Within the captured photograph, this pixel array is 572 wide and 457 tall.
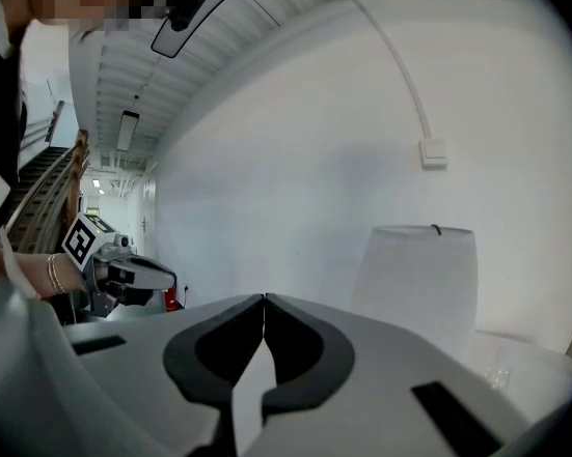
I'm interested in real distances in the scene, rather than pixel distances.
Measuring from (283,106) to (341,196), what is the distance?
1.990ft

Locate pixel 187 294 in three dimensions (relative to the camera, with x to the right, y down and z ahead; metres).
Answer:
(-1.058, 0.747, 1.455)

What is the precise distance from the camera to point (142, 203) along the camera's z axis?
2.69 meters

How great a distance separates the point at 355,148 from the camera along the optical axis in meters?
0.58

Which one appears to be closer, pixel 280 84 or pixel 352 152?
pixel 352 152

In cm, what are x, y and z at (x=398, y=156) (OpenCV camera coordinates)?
(43.0, -26.1, 50.3)

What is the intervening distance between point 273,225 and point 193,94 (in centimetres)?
203.0

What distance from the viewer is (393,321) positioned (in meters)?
0.51

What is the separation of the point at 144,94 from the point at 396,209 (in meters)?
2.75

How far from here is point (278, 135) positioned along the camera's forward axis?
2.512 feet

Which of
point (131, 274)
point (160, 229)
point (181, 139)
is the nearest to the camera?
point (131, 274)

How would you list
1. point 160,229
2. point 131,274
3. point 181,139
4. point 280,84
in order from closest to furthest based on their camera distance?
point 131,274
point 280,84
point 181,139
point 160,229

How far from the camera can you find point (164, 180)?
5.834 ft

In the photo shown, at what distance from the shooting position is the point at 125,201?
3383mm

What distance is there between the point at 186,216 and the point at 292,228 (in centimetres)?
119.1

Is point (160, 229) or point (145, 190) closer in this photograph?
point (160, 229)

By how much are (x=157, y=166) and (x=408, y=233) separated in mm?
3224

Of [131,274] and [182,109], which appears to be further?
[182,109]

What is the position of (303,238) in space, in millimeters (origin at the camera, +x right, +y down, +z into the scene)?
(81, 48, 719)

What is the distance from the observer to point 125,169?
262.0 cm

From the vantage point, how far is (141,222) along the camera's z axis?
2714 mm

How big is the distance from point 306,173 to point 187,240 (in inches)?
51.89

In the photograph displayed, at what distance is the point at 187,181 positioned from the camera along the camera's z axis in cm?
134.6
